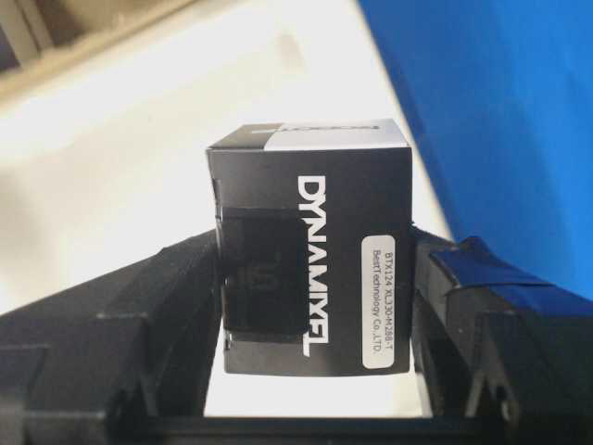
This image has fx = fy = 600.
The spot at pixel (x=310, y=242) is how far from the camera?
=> 137 millimetres
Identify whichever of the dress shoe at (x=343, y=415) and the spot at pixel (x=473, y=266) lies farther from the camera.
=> no dress shoe in view
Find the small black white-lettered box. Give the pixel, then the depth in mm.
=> (x=311, y=250), 138 millimetres
